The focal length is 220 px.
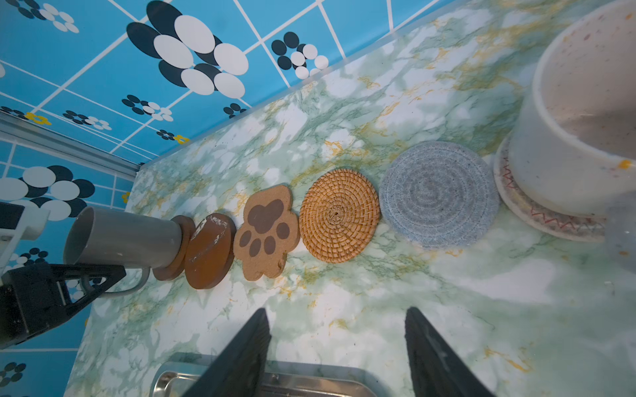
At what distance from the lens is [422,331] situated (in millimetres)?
75

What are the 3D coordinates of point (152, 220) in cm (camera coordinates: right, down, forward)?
(-29.9, 4.2, 36.1)

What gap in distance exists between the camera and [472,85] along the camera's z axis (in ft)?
0.79

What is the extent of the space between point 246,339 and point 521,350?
0.645 feet

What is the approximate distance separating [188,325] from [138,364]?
0.12m

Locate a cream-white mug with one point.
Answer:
(578,137)

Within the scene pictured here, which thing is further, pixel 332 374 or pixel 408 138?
pixel 408 138

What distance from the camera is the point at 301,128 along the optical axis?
349mm

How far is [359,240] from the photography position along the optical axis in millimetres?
241

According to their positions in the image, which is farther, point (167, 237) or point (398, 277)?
point (167, 237)

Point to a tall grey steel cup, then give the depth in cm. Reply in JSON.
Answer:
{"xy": [123, 237], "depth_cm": 31.9}

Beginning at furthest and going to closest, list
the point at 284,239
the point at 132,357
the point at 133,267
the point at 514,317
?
the point at 132,357
the point at 133,267
the point at 284,239
the point at 514,317

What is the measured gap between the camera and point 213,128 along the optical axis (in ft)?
1.63

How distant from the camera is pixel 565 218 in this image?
6.60 inches

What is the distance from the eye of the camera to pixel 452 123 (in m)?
0.24

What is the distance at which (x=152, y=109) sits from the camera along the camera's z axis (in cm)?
48.3

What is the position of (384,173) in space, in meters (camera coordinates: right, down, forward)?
(0.056, -0.021, 0.257)

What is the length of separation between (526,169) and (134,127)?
2.401ft

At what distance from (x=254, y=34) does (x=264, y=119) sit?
0.12 meters
